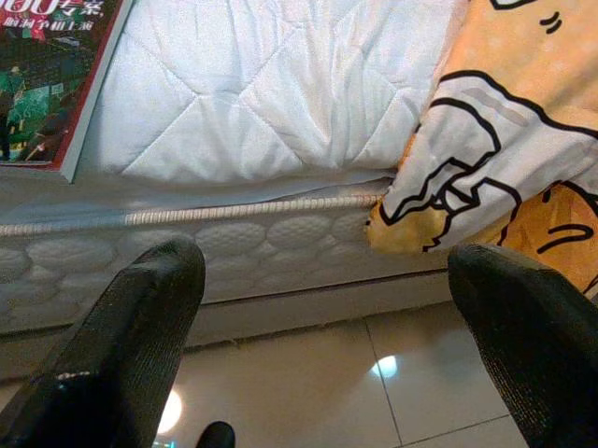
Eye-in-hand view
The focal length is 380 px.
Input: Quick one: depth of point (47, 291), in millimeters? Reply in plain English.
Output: The z-distance from the camera to point (47, 291) is 364 mm.
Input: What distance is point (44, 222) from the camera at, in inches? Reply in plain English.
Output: The range from the camera to point (44, 222) is 11 in.
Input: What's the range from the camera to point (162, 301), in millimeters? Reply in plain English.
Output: Point (162, 301) lies at roughly 72 mm from the camera.
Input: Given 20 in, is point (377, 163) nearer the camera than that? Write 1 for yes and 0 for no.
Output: 1
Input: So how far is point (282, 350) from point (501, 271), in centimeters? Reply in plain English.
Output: The real-world distance between point (282, 350) and point (501, 271) is approximately 73 cm.
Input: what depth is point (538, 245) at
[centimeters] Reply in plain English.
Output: The depth of point (538, 245) is 40 cm.
